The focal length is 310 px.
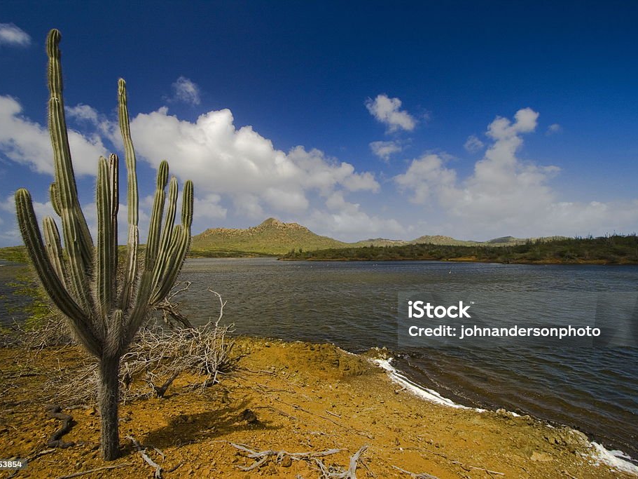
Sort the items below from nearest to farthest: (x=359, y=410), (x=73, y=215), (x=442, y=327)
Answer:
(x=73, y=215) → (x=359, y=410) → (x=442, y=327)

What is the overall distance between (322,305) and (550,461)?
17.8m

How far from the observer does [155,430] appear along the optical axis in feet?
16.3

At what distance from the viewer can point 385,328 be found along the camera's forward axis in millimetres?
16254

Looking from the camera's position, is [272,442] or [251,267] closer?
[272,442]

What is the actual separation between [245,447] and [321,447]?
1.18m

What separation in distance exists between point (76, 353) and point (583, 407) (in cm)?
1506

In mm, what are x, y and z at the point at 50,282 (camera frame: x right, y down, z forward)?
(-2929, 480, 3488)

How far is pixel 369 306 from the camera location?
72.8ft

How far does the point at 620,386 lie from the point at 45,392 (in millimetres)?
14902

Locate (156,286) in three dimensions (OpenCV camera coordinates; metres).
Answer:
(-2.34, 0.69, 4.57)

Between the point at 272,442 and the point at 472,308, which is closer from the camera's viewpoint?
the point at 272,442

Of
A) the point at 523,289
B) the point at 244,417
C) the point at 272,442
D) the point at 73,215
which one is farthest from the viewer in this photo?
the point at 523,289

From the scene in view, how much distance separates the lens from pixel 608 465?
18.5 feet

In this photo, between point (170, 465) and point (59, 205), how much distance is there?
143 inches

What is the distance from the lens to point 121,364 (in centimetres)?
715

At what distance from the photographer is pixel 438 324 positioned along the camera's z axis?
17.7 metres

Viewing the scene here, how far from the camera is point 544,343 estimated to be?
13.2 m

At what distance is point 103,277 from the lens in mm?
3911

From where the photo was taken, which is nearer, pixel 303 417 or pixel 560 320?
pixel 303 417

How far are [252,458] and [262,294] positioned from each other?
25.7m

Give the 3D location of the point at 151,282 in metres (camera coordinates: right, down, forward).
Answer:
(-2.32, 0.60, 4.39)

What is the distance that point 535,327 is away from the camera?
622 inches
